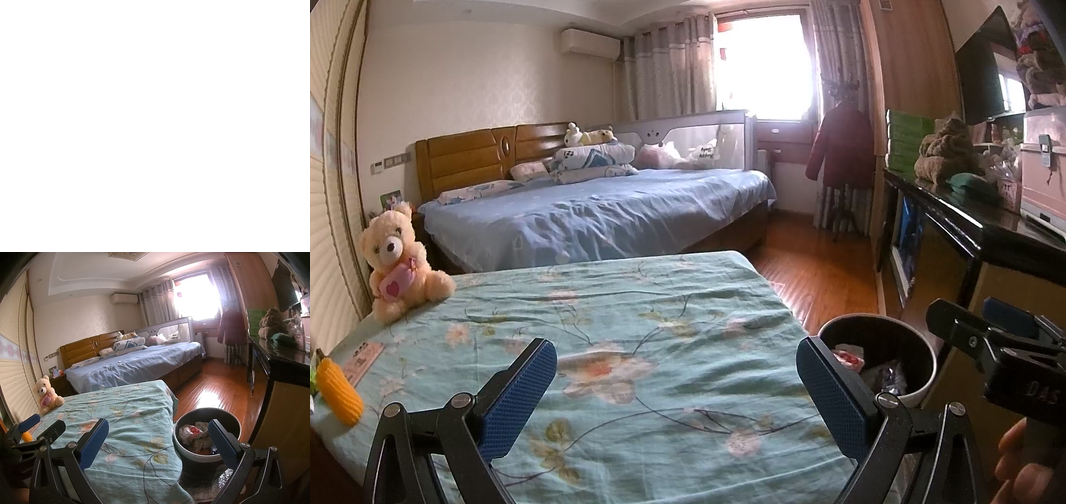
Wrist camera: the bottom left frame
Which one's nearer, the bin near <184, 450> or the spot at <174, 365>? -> bin near <184, 450>
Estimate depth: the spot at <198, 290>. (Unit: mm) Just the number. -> 2040
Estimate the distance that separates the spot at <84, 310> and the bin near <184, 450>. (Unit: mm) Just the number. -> 3296
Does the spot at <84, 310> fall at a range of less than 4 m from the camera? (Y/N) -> Y
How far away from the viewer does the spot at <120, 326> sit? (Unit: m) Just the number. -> 2.951
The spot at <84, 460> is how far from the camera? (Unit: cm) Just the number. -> 6.2
